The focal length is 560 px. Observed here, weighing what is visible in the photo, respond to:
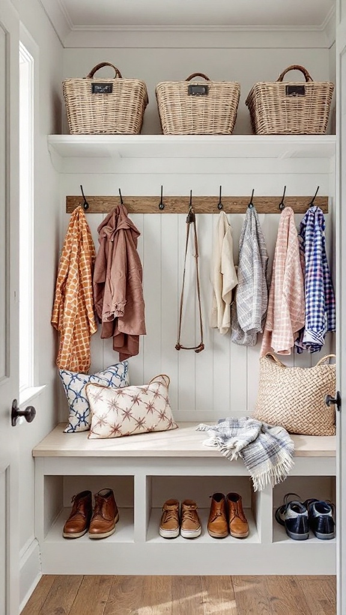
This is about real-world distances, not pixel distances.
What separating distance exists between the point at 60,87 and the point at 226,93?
0.91 metres

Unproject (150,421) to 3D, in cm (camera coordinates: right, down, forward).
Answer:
(-11, 55, 270)

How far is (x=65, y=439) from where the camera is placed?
262 centimetres

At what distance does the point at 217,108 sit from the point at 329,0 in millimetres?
729

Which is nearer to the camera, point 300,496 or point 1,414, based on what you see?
point 1,414

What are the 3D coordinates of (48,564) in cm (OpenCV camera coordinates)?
(-55, 113, 247)

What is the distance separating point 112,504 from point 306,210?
1.79 metres

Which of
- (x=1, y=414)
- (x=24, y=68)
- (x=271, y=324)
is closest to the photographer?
(x=1, y=414)

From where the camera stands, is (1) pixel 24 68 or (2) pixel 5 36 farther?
(1) pixel 24 68

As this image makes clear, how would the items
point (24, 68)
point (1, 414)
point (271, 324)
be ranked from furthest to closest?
point (271, 324), point (24, 68), point (1, 414)

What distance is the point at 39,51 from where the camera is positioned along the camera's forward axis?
8.25 ft

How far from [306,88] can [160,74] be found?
32.0 inches

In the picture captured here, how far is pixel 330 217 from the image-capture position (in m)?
2.98

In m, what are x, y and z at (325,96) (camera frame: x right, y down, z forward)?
(0.73, -1.00, 2.67)

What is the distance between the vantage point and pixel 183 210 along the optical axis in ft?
9.82

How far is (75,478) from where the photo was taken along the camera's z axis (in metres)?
3.01

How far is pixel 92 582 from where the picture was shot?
2406 mm

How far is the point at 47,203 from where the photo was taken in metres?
2.71

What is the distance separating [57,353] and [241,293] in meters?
1.01

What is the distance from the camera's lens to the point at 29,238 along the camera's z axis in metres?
2.44

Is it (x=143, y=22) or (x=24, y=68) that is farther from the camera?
(x=143, y=22)

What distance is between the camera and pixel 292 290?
9.31ft

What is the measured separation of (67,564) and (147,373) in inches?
39.7
